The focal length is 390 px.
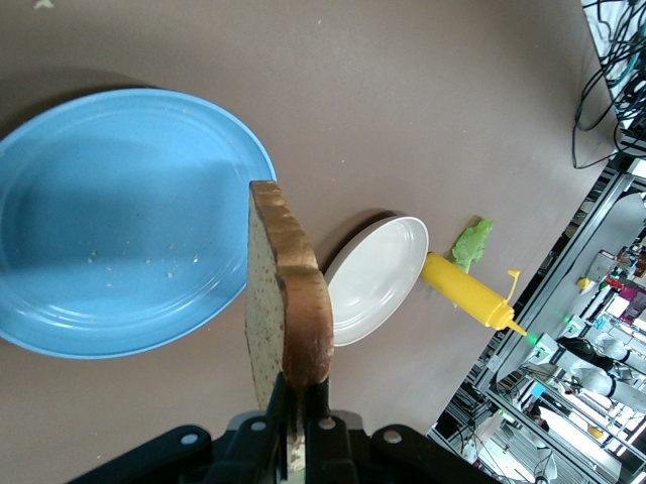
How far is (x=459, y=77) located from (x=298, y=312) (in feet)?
1.338

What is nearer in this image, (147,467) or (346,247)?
(147,467)

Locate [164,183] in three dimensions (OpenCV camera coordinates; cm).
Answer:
(-11.1, -4.3, 26.7)

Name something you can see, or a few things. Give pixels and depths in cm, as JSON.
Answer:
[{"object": "bread slice", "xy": [288, 303], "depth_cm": 13.6}, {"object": "blue plate", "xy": [111, 232], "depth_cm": 25.8}]

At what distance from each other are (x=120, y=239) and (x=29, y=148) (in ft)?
0.266

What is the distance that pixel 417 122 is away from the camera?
0.432 metres

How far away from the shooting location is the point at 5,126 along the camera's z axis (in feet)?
0.661

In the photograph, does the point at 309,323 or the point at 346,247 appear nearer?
the point at 309,323

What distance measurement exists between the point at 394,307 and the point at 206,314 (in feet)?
1.085

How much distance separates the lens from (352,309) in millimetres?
546

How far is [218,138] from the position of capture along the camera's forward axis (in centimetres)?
27.5

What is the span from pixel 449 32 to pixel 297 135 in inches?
7.95

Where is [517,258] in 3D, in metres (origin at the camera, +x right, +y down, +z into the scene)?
(0.506, 0.032, 1.031)

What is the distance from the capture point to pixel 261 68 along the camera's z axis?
0.279m

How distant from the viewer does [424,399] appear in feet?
3.799

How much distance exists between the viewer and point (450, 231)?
64.8 centimetres

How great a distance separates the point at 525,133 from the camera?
2.111ft

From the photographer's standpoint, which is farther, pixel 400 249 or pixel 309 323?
pixel 400 249
